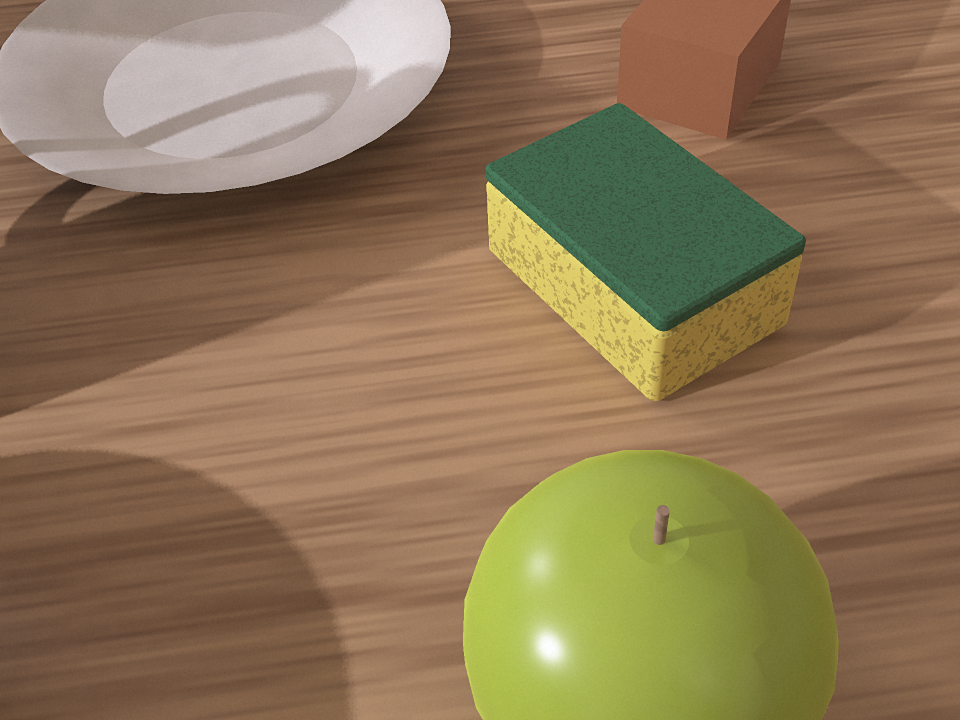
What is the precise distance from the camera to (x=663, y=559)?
22.5 cm

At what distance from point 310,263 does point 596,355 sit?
10.7 centimetres

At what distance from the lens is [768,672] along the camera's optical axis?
0.724ft

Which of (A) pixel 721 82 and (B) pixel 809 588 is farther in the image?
(A) pixel 721 82

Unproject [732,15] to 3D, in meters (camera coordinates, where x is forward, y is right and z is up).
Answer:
(0.425, 0.094, 0.128)

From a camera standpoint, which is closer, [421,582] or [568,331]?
[421,582]

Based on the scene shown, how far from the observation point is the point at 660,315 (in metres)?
0.322

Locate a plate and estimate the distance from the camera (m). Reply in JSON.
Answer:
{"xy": [212, 86], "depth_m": 0.465}

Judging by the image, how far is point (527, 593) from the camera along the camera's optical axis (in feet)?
0.757

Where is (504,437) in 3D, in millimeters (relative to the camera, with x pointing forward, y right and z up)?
(343, 7, -23)

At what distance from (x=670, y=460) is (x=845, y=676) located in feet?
0.281

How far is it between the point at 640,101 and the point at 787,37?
0.272 feet

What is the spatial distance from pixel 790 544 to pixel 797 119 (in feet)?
0.817

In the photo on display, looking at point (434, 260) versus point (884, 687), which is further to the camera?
point (434, 260)

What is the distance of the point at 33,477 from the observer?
0.340 meters

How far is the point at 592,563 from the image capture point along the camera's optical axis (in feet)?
0.746

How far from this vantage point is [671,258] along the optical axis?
1.107 feet

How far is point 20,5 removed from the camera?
0.521 meters

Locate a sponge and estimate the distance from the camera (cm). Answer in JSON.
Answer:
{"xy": [642, 248], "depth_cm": 34.1}
